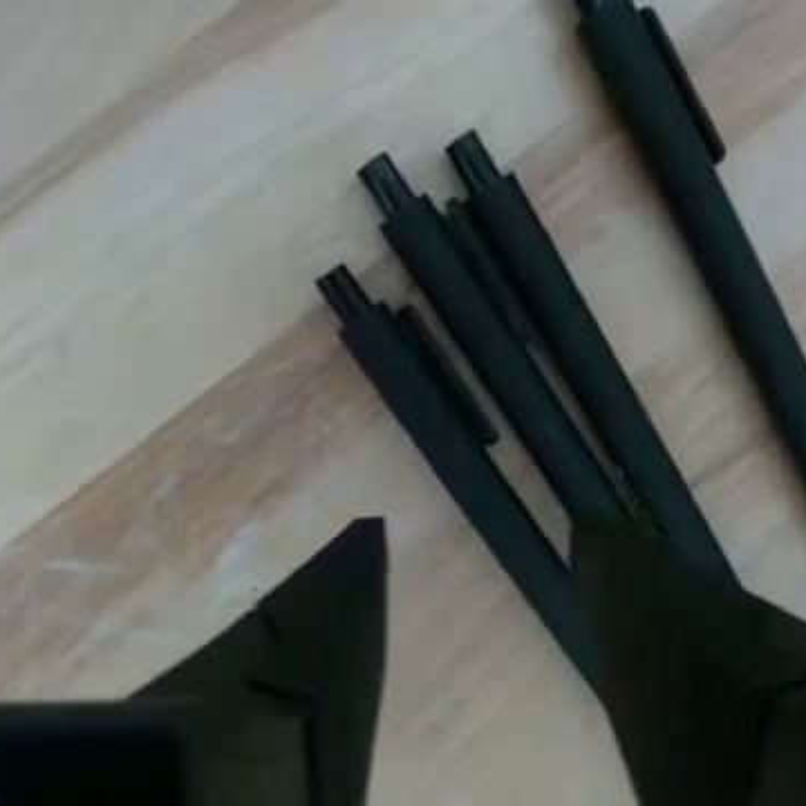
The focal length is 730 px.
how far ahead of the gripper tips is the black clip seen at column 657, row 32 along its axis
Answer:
42 millimeters
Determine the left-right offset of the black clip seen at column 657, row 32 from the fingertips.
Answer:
right 33 millimeters
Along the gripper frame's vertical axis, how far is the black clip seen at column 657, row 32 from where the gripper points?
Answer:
up 74 millimeters
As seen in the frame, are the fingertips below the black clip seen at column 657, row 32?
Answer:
yes
